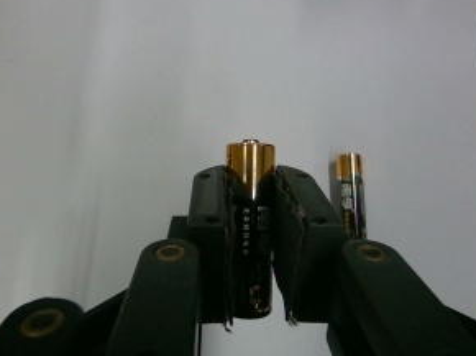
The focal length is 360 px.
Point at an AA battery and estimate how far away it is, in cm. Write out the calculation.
Pixel: (248, 155)
Endpoints: (251, 140), (251, 317)
Size in pixels = 317 − 140 = 177 px
Real size ≈ 4.5 cm
Depth = focal length × real size / size in pixels = 360 × 4.5 / 177 = 9.2 cm
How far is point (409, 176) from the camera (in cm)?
20.5
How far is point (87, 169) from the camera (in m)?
0.219
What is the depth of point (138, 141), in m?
0.220
